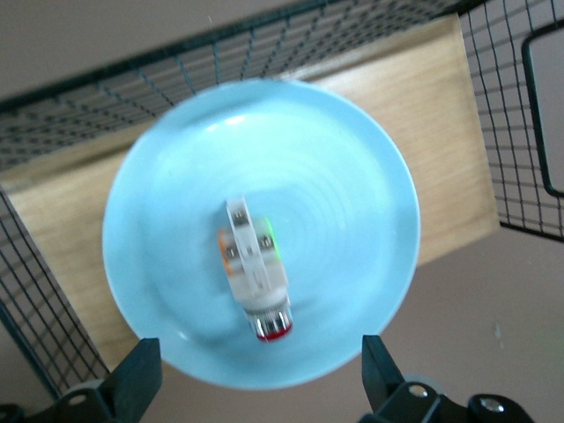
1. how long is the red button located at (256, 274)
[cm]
about 8.7 centimetres
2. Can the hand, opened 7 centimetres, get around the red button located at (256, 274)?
yes
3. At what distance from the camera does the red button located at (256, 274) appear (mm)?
about 196 millimetres
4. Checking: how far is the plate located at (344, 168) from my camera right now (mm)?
about 218 millimetres
